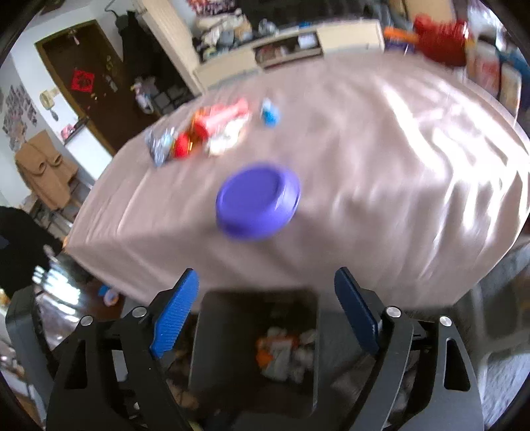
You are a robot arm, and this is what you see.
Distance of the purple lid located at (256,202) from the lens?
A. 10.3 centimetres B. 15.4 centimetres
B
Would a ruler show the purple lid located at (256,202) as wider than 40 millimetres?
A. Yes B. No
A
